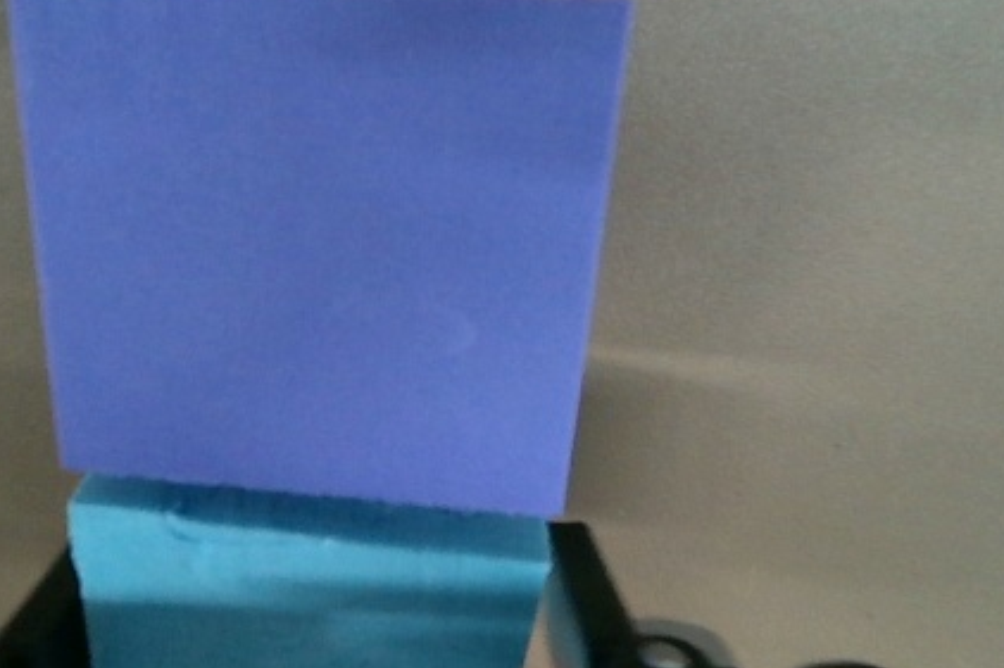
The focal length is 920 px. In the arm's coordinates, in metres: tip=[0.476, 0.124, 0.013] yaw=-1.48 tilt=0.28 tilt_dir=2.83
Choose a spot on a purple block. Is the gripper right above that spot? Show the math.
Purple block: pixel (319, 146)
Where the gripper would land: (335, 569)
Offset right in the image ≈ 0.008 m
Offset up in the image ≈ 0.091 m
Image right, in the arm's axes = (cos(yaw), sin(yaw)) = (cos(-1.48), sin(-1.48)) = (0.091, -0.996)
Image up, in the arm's axes = (-sin(yaw), cos(yaw)) = (0.996, 0.091)
Move = offset right × image right + offset up × image up = 0.008 × (0.091, -0.996) + 0.091 × (0.996, 0.091) = (0.091, 0.000) m
Goal = tip + move = (0.476, 0.124) + (0.091, 0.000) = (0.567, 0.124) m
Length of the move = √(0.091² + 0.000²) = 0.091 m
Lined up (within 0.02 m)? 0.091 ≥ 0.02, so no
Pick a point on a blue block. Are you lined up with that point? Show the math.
Blue block: pixel (298, 647)
Where the gripper would land: (335, 569)
Offset right in the image ≈ 0.002 m
Offset up in the image ≈ 0.018 m, ignoring height (the point only appears below the landing spot because of the viewpoint)
Image right, in the arm's axes = (cos(yaw), sin(yaw)) = (cos(-1.48), sin(-1.48)) = (0.091, -0.996)
Image up, in the arm's axes = (-sin(yaw), cos(yaw)) = (0.996, 0.091)
Move = offset right × image right + offset up × image up = 0.002 × (0.091, -0.996) + 0.018 × (0.996, 0.091) = (0.018, 0.000) m
Goal = tip + move = (0.476, 0.124) + (0.018, 0.000) = (0.494, 0.124) m
Length of the move = √(0.018² + 0.000²) = 0.018 m
Lined up (within 0.02 m)? 0.018 < 0.02, so yes
